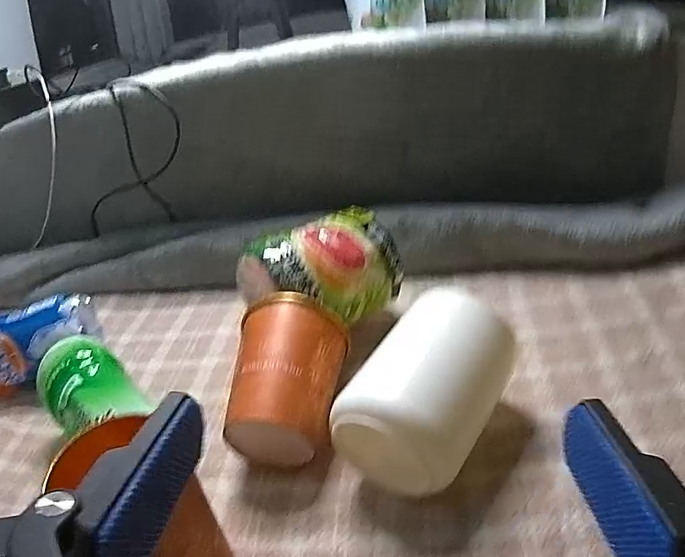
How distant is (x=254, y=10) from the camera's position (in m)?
0.473

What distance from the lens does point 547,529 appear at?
0.691 feet

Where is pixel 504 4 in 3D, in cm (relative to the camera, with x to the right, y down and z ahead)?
(16.9, -29.4, 46.1)

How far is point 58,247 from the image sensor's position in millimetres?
497

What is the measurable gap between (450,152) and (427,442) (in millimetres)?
289

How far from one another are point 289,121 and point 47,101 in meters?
0.290

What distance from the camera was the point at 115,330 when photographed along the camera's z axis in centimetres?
43.4

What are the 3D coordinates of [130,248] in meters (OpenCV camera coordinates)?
(-0.219, -0.030, 0.487)

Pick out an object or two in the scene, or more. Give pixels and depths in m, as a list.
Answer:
- green can [83,379]: 0.282 m
- white jar [425,395]: 0.224 m
- blue-orange can [22,342]: 0.348 m
- green-red packet [328,261]: 0.337 m

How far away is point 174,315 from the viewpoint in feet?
1.453

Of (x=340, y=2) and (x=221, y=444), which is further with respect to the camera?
(x=340, y=2)

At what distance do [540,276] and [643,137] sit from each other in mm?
171

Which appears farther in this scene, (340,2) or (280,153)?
(340,2)

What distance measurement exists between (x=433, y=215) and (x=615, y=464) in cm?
34.7

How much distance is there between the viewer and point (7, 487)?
0.278 metres

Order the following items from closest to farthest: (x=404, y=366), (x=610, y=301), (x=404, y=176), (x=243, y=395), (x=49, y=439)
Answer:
(x=404, y=366)
(x=243, y=395)
(x=49, y=439)
(x=610, y=301)
(x=404, y=176)

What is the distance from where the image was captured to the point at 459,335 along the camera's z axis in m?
0.253

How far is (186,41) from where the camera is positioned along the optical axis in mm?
1159
